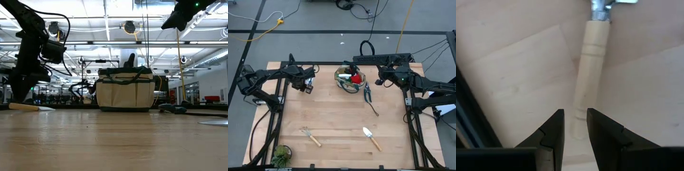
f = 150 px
Q: What's the forward offset of the wooden handle at (591,71) from the fingertips along the tool axis? Use centimeters.
A: 1.6 cm.
Q: In the image from the wrist camera, what shift lines the gripper up on the wooden handle at (591,71)? Use centimeters.
A: Right by 1.4 cm, up by 2.7 cm.
